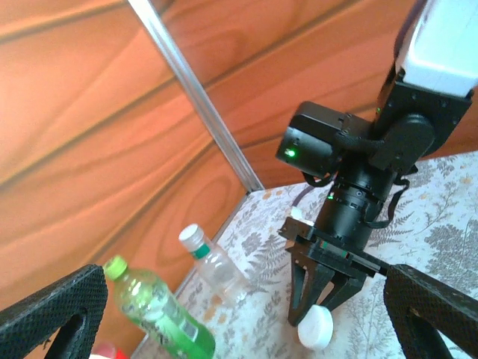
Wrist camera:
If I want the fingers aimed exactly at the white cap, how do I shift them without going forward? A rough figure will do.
Right 3 in and down 7 in.
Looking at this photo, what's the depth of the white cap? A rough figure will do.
11 in.
